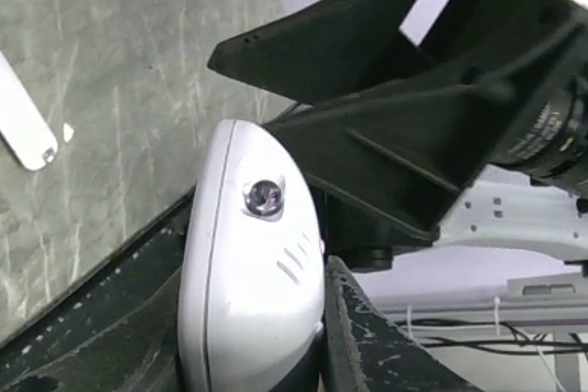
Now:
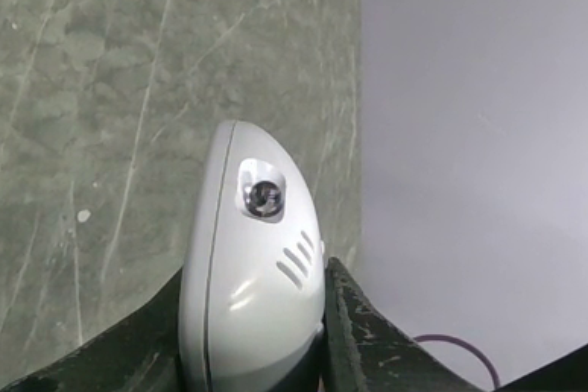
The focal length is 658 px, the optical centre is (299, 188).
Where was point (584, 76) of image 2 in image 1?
out of view
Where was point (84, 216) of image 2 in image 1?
out of view
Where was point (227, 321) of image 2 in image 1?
moved
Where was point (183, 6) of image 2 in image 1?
out of view
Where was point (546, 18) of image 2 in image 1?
out of view
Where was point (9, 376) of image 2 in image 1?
out of view
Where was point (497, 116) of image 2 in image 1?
out of view
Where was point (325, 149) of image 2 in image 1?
out of view
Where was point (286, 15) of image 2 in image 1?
out of view
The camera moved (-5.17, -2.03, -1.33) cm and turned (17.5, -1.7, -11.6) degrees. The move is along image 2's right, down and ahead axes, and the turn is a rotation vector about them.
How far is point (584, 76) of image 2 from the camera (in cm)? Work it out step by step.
In image 1: out of view, so can't triangulate
Depth ≈ 71.7 cm
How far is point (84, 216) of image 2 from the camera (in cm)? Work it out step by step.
In image 1: out of view, so can't triangulate
Depth ≈ 27.9 cm
